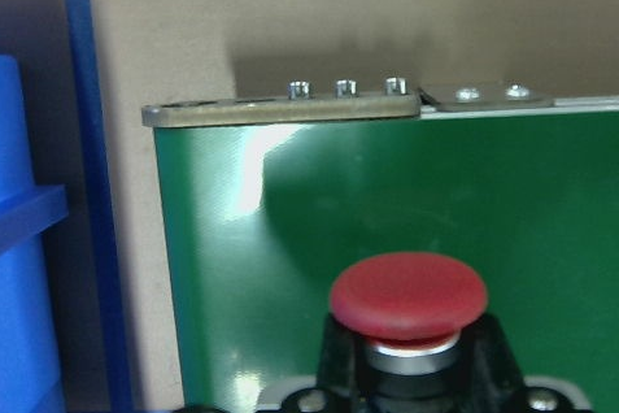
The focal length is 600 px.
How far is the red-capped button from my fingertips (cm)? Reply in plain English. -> approx 3.2 centimetres
